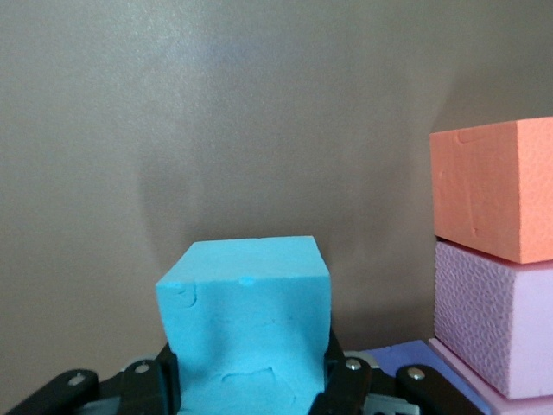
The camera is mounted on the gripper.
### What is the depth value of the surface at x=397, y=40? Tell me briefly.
The camera is separated from the surface at x=397, y=40 by 18.1 centimetres.

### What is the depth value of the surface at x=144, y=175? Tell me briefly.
The camera is separated from the surface at x=144, y=175 by 17.7 centimetres.

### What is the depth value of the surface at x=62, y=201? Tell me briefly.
The camera is separated from the surface at x=62, y=201 by 17.5 centimetres.

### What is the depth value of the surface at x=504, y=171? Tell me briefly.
The camera is separated from the surface at x=504, y=171 by 14.1 centimetres.

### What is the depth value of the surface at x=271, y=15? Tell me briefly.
The camera is separated from the surface at x=271, y=15 by 17.3 centimetres.

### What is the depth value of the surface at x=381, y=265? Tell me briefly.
The camera is separated from the surface at x=381, y=265 by 19.9 centimetres.

